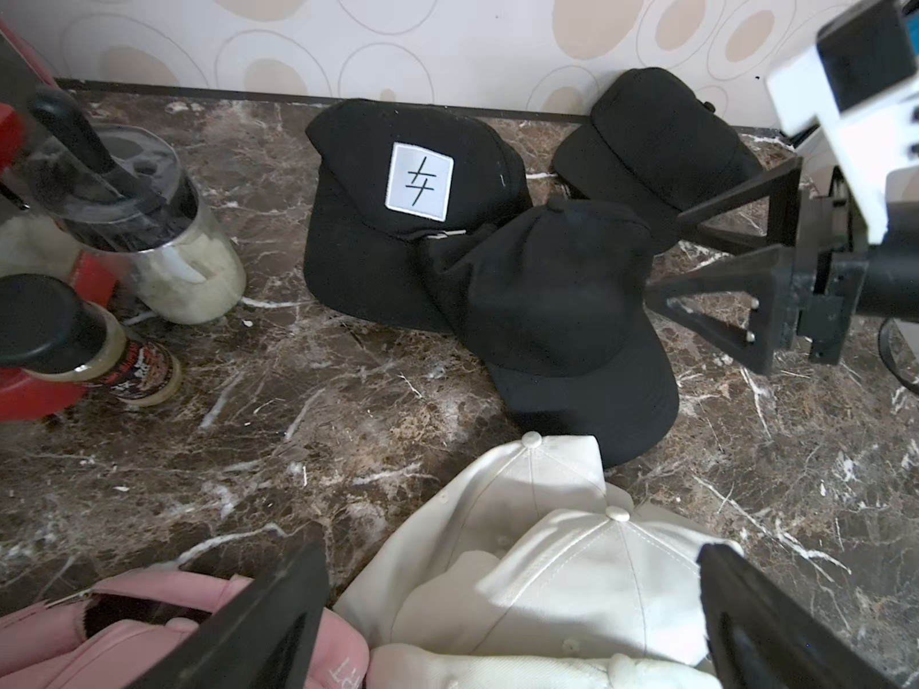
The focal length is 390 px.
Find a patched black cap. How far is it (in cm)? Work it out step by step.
Location: (419, 173)
Opposite edges: (401, 326), (425, 107)
Size in pixels = √((425 - 401)² + (326 - 107)²) = 220 px
Real size ≈ 17.3 cm
Depth = focal length · real size / size in pixels = 390 · 17.3 / 220 = 30.7 cm
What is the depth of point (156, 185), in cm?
20.2
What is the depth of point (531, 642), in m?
0.189
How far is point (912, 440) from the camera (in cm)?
44.1
